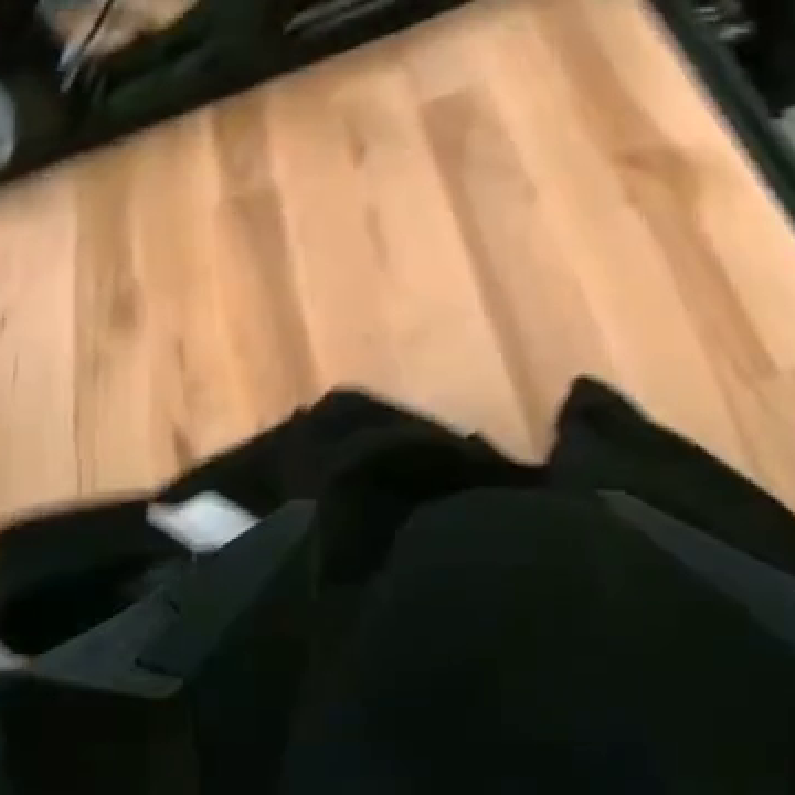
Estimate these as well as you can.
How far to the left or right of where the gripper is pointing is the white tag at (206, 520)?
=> left: 8.7 centimetres
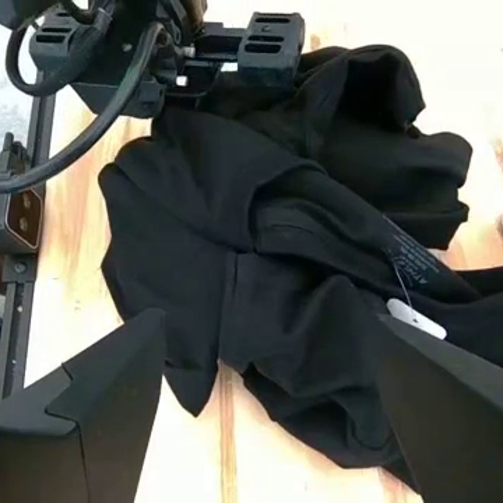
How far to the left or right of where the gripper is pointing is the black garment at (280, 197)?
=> right: 2.0 centimetres
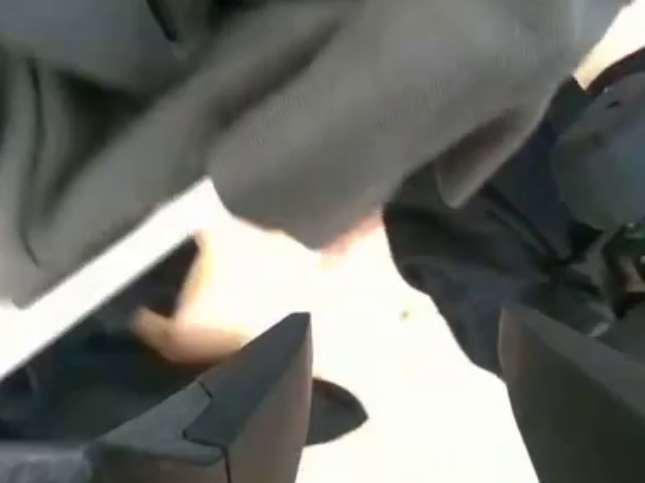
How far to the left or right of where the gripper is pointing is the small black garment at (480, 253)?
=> right: 5.7 centimetres
